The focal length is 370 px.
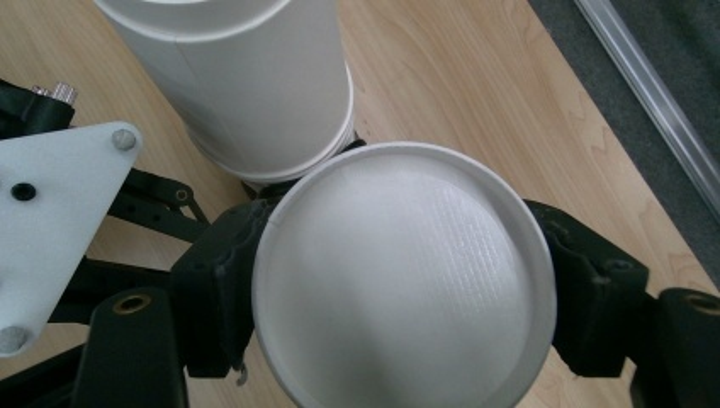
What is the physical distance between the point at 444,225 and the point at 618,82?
127.3 centimetres

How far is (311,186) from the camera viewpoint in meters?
0.082

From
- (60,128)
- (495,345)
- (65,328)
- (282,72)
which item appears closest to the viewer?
(495,345)

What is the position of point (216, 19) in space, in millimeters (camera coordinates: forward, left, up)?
(103, 40, 52)

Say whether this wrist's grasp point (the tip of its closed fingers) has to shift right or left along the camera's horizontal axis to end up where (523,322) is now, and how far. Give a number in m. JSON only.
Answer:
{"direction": "right", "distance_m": 0.026}

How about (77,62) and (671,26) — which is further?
(671,26)

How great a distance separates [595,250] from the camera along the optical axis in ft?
0.246

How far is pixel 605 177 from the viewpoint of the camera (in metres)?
0.342

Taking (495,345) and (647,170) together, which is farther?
(647,170)

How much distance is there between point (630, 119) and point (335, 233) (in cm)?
126.9

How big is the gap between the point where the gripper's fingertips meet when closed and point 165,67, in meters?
0.089

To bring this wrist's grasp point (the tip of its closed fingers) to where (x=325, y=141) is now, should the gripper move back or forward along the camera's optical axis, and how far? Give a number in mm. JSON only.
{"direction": "forward", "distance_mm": 71}

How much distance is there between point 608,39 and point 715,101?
35.3 cm

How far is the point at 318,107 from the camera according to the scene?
0.160 m

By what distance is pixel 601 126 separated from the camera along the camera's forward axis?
34.9 cm

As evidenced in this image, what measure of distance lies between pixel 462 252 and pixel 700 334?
4.0cm

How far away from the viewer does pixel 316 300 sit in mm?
80

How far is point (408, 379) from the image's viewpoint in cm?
7.8

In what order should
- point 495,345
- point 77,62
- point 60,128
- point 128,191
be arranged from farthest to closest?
point 77,62 → point 128,191 → point 60,128 → point 495,345

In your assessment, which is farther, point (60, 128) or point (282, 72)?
point (282, 72)

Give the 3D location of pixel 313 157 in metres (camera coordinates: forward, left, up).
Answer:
(0.185, 0.023, 0.023)

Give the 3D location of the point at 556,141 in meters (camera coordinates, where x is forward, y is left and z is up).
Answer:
(0.344, -0.184, 0.058)

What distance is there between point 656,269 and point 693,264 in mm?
36

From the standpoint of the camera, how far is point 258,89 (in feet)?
0.429

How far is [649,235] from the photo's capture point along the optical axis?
336 millimetres

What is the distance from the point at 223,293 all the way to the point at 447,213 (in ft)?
0.160

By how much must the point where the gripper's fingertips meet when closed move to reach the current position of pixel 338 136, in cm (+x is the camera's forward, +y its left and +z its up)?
(7.8, 1.9, 4.1)
